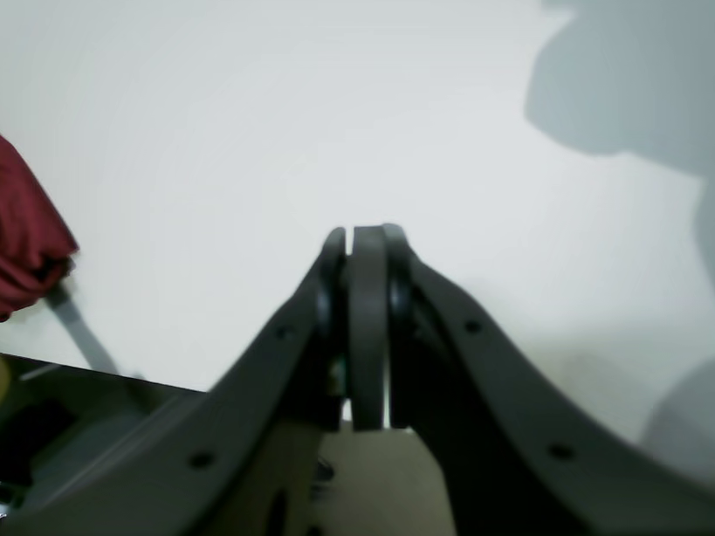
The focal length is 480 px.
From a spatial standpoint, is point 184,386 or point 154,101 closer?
point 154,101

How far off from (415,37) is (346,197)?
0.260 ft

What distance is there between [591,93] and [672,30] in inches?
1.14

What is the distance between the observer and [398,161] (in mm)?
216

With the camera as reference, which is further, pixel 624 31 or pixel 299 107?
pixel 299 107

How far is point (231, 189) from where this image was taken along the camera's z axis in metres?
0.274

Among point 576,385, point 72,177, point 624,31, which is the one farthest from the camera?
point 72,177

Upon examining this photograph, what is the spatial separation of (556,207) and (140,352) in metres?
0.347

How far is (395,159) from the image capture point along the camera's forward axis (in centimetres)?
21.6

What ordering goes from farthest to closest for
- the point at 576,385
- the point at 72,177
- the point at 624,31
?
1. the point at 72,177
2. the point at 576,385
3. the point at 624,31

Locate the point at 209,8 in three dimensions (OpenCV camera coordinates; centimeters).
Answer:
(-7.0, -12.4, 23.3)

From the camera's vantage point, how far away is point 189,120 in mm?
269

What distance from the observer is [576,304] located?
0.659 feet

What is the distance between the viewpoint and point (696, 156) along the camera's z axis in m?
0.160

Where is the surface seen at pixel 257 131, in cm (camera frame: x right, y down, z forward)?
(-5.1, -7.0, 24.8)

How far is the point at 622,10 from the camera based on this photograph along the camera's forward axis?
0.503 ft

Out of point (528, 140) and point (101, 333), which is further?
point (101, 333)

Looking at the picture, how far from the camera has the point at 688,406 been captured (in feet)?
0.641

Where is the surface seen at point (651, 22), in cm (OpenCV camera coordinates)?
(9.5, -7.9, 15.1)

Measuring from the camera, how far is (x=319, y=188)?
0.244 m

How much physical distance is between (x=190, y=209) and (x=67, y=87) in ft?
0.367

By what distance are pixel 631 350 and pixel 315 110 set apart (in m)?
0.176

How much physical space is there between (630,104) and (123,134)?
0.906ft
